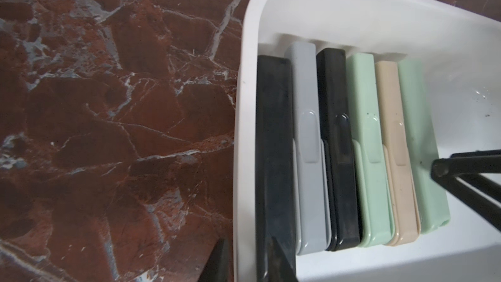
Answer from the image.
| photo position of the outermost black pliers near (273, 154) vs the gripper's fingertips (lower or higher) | Higher. |
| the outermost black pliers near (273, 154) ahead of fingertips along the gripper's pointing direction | 2 in. |
